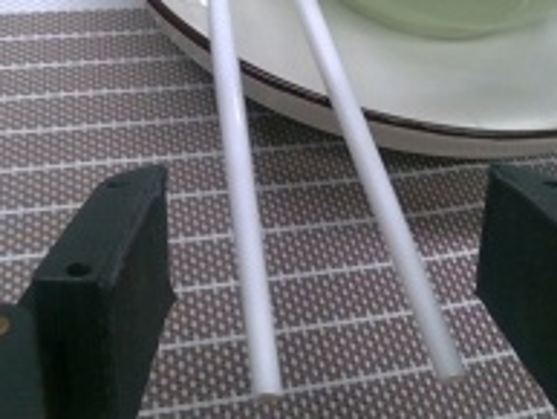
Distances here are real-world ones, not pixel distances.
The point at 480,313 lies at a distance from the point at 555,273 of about 6 cm.
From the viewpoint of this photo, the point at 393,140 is 14 cm away.
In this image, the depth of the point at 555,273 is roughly 8 cm.
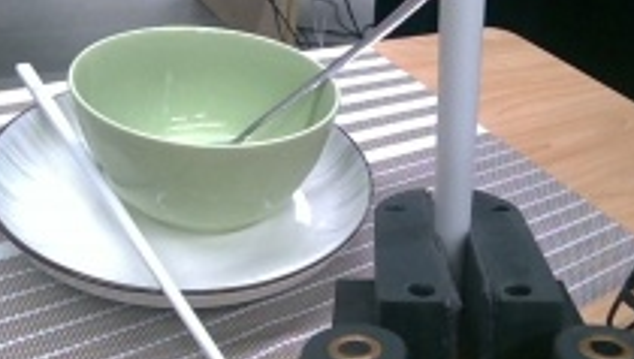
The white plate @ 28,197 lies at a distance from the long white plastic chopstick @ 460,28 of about 28 cm.
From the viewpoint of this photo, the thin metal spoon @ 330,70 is 33 cm away.
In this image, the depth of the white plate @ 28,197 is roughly 31 cm.
